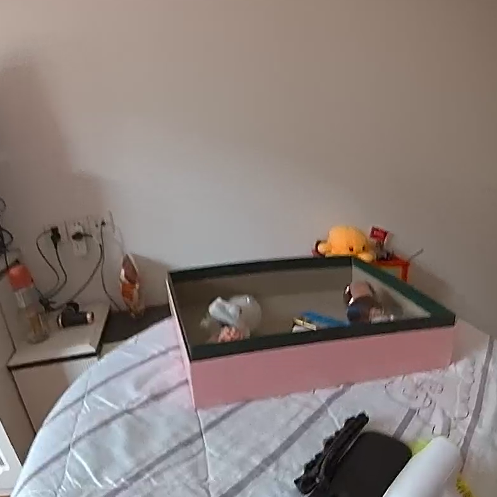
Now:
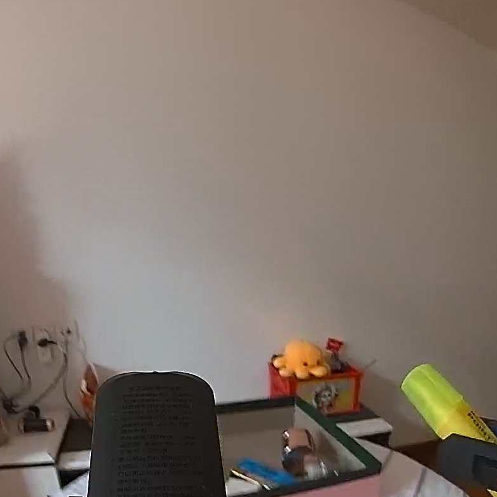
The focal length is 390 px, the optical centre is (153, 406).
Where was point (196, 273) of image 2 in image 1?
[232, 158]
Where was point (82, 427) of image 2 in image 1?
[123, 319]
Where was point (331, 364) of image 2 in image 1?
[377, 252]
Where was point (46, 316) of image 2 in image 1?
[78, 210]
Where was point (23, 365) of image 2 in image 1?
[57, 261]
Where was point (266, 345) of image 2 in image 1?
[309, 231]
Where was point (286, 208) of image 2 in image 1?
[321, 96]
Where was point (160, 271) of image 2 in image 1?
[195, 157]
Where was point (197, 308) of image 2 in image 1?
[235, 193]
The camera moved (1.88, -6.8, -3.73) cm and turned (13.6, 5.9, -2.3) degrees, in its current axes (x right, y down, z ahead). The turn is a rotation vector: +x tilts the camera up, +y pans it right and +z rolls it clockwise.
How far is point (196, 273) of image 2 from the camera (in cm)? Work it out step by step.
In image 1: (232, 158)
Lens distortion: too large to triangulate
Depth by eye ~ 136.8 cm
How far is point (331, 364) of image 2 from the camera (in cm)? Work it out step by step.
In image 1: (377, 252)
Lens distortion: too large to triangulate
Depth by eye ~ 141.5 cm
